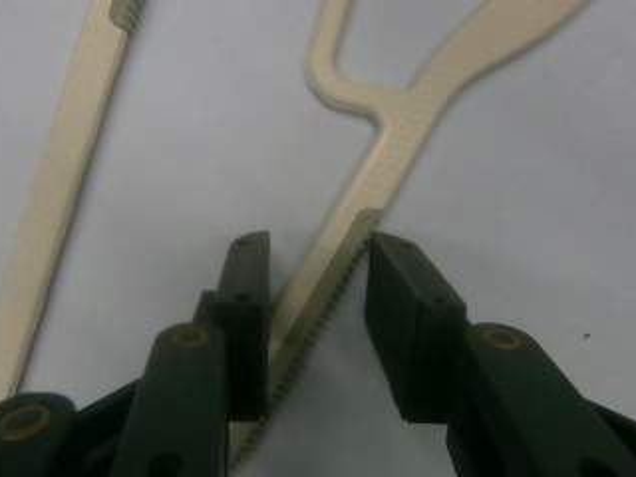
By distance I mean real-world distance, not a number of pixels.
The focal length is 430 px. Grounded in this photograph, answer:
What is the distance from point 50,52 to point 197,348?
9.8cm

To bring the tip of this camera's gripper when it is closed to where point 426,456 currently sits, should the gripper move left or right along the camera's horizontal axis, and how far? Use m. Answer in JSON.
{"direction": "right", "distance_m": 0.029}

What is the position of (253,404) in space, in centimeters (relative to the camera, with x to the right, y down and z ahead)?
(-1.1, 2.8, 7.3)

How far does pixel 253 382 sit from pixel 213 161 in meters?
0.061

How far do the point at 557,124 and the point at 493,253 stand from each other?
0.118 feet

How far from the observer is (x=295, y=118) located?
11.2cm

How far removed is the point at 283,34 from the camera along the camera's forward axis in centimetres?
11.1

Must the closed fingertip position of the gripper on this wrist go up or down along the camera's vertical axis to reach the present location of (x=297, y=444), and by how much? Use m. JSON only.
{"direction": "down", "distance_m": 0.047}

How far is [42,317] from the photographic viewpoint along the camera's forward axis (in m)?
0.109

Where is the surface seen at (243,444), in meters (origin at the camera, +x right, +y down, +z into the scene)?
(-0.020, 0.054, 0.111)

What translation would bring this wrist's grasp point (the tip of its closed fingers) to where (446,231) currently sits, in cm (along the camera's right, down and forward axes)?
(3.4, -0.8, 0.0)

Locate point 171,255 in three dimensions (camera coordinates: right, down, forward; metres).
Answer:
(-0.038, 0.004, 0.110)

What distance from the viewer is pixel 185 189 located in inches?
4.35

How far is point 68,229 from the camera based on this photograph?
110 millimetres

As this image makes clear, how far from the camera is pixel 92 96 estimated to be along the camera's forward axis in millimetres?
110

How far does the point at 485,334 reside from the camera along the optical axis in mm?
70

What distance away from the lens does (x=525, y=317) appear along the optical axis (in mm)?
113

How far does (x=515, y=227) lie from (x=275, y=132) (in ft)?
0.215

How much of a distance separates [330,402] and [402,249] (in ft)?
0.159

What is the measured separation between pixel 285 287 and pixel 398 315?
0.040 metres

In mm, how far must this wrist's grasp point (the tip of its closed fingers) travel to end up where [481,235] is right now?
43

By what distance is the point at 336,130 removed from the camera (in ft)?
0.367
